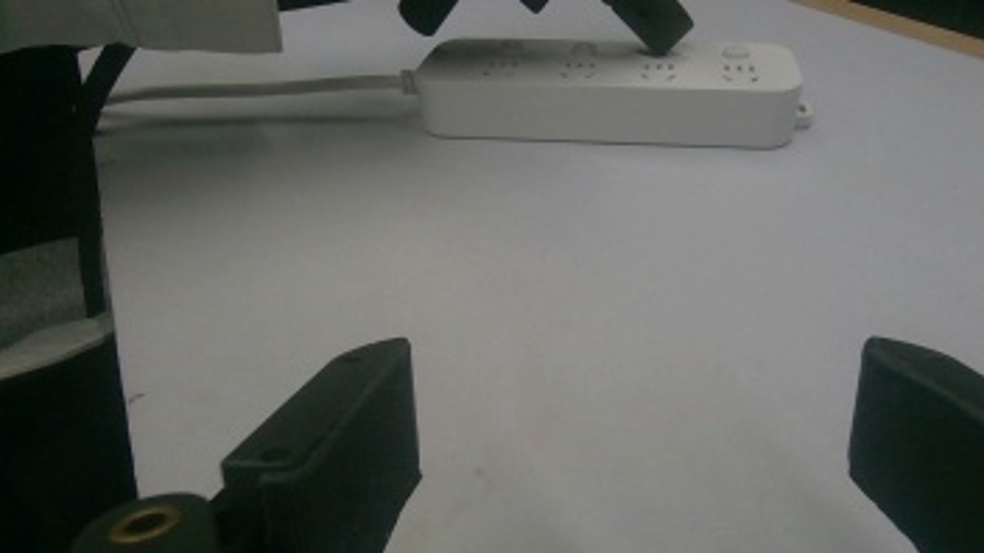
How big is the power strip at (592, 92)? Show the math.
Physical size ≈ 19.3 cm
Endpoints: (417, 90), (797, 95)
Apparent size = √((797 − 417)² + (95 − 90)²) = 380 px
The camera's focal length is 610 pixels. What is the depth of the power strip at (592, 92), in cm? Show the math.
Depth = focal length × physical size ÷ apparent size = 610 × 19.3 ÷ 380 = 31.0 cm
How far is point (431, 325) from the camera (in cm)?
22.4
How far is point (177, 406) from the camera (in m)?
0.20
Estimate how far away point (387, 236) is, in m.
0.27
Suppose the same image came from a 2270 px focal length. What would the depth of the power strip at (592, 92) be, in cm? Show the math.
Depth = focal length × physical size ÷ apparent size = 2270 × 19.3 ÷ 380 = 115.3 cm
